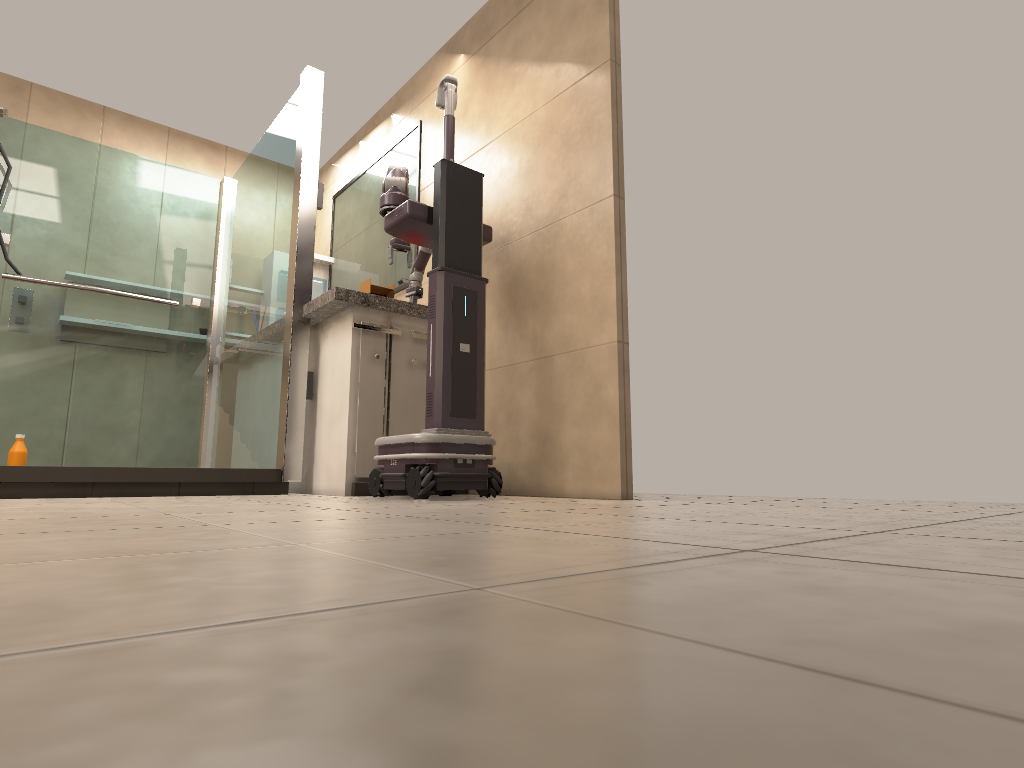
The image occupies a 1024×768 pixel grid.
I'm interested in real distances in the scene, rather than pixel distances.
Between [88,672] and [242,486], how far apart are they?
2676 millimetres

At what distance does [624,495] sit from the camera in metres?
2.224

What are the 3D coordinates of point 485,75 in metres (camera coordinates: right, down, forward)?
(-0.142, -1.652, 3.212)

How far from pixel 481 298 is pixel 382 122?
2369 mm

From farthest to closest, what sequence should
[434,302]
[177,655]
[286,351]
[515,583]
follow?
[286,351]
[434,302]
[515,583]
[177,655]

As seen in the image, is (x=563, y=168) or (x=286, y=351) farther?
(x=286, y=351)

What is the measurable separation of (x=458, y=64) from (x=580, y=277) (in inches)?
70.33

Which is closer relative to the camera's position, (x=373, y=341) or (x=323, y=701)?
(x=323, y=701)

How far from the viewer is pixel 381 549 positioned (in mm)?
682

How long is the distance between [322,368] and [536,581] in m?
2.625

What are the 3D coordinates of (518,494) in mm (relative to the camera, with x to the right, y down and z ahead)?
(29, 490, 2660)

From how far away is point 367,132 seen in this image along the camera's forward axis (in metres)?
4.355

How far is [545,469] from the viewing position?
254.1cm

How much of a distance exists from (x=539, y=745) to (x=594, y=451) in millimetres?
2181

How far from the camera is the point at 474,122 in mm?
3250

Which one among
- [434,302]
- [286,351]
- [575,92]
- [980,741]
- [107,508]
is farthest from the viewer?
[286,351]

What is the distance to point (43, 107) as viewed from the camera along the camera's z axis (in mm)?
3975

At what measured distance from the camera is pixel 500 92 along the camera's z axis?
10.125 feet

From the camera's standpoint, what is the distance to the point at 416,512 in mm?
1409

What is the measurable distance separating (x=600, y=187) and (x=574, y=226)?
0.192 meters

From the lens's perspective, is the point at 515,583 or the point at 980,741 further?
the point at 515,583

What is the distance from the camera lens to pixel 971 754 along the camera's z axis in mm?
178

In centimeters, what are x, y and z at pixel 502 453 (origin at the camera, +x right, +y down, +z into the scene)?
(-4.4, 32.2, 277.6)
